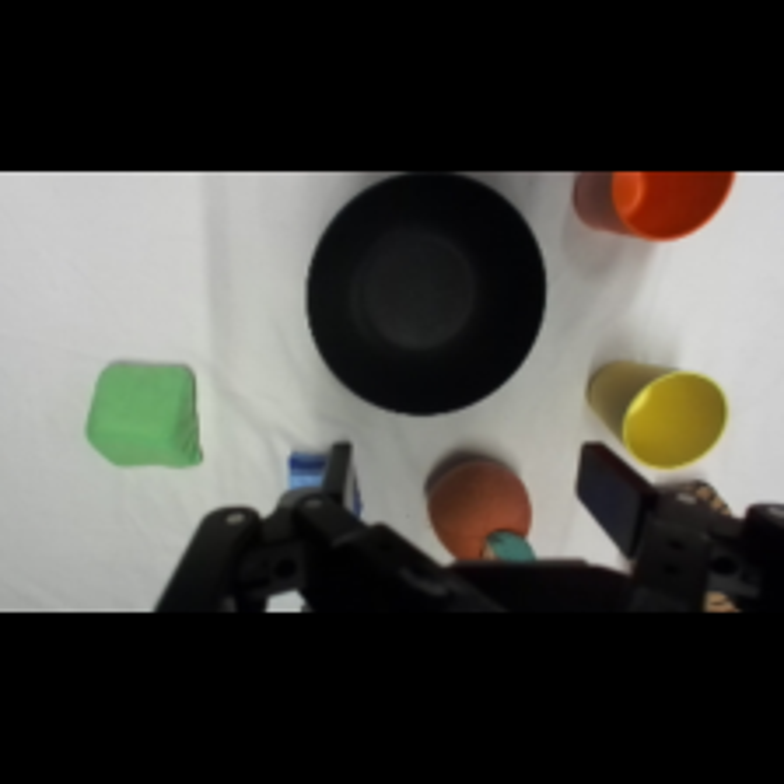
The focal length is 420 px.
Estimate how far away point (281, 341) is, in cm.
38.1
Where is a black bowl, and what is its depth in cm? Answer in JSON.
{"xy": [428, 292], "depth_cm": 36.8}
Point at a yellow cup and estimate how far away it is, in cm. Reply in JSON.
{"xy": [666, 418], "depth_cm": 36.5}
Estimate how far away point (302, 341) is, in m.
0.381
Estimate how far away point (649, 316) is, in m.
0.379
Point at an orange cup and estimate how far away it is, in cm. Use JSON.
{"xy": [649, 204], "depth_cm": 33.2}
